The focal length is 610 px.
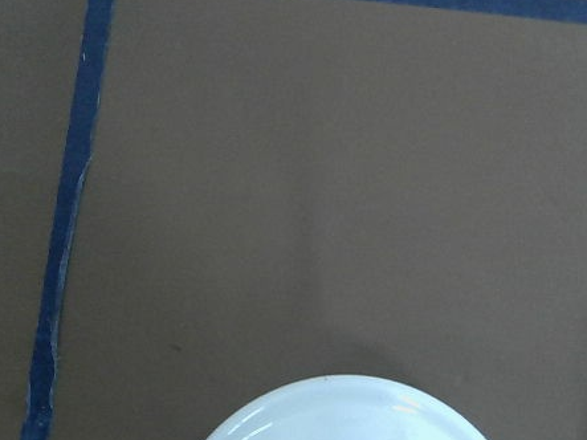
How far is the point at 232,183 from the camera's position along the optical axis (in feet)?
0.708

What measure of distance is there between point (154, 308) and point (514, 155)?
135 millimetres

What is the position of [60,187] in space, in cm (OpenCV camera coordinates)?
(-8.1, -1.1, 21.8)

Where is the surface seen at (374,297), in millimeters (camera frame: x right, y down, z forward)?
(28, 26, 208)

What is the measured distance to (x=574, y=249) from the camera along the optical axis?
209mm

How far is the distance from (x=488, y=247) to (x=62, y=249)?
0.147 m

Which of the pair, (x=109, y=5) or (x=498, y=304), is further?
(x=109, y=5)

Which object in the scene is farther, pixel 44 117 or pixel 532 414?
pixel 44 117

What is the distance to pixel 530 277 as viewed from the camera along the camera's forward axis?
20.8 cm

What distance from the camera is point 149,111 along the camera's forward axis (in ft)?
0.726

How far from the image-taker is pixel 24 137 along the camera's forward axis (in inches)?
8.73

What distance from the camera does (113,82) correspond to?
0.223m

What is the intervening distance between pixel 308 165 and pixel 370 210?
0.027m

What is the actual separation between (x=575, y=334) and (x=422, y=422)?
0.212 ft

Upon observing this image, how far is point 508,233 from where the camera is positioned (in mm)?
210

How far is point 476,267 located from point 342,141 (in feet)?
0.209

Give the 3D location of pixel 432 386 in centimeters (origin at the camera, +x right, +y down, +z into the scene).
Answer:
(4.7, 5.6, 20.3)

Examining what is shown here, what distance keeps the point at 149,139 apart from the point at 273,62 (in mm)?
52

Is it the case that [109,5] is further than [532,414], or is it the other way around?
[109,5]

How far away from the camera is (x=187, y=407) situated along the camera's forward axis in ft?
0.670

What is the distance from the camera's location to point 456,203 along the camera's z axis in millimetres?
212
